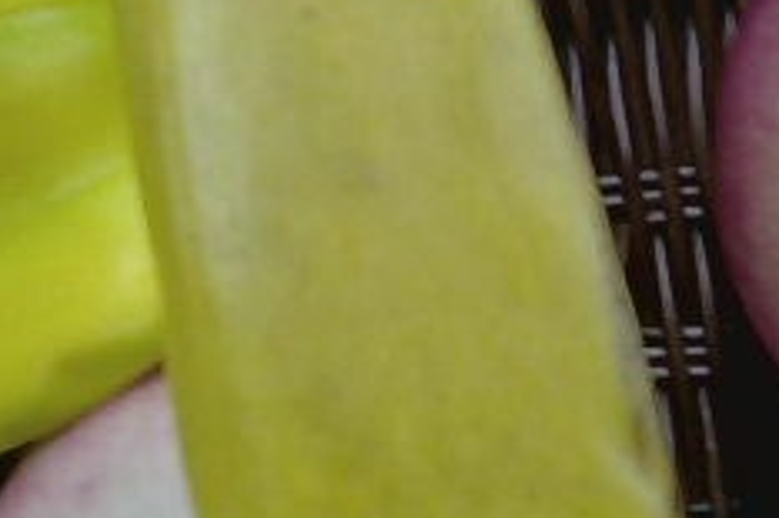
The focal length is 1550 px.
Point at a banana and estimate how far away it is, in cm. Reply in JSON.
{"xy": [432, 479], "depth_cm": 12.1}
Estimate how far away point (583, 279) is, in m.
0.124
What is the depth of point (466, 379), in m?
0.121
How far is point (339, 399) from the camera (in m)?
0.121
